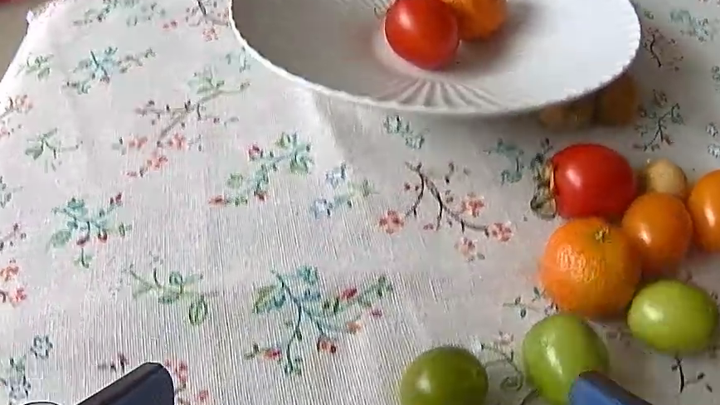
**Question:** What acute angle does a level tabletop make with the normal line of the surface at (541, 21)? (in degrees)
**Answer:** 64°

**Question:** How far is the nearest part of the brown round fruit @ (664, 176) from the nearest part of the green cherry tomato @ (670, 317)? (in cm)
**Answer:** 5.2 centimetres

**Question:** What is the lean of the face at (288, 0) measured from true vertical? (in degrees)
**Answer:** 62°

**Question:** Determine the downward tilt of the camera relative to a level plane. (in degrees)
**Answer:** 46°

